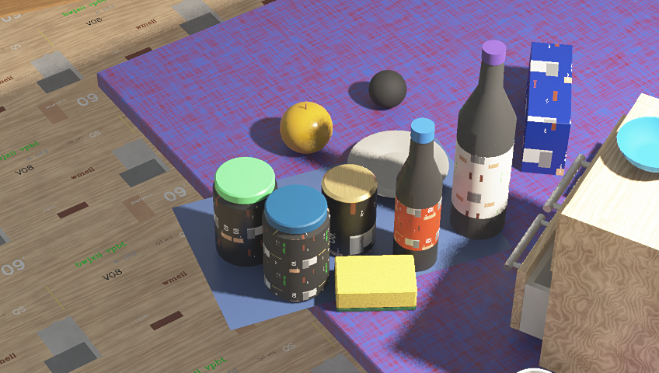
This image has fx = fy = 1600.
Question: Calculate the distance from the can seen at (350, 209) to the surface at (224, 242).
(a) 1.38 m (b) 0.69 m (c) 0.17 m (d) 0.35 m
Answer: (c)

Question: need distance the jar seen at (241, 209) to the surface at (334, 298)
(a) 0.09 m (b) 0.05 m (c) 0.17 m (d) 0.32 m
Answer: (c)

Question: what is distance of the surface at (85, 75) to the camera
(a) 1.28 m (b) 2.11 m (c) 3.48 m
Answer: (c)

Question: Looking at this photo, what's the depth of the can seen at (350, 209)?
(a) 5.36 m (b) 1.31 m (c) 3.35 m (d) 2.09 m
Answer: (d)

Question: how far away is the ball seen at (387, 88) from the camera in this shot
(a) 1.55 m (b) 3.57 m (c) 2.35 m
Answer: (c)

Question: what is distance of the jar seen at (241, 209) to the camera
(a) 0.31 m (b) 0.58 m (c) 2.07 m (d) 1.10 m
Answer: (c)

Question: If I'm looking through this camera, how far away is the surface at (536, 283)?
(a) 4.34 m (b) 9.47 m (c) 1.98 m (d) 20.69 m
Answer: (c)

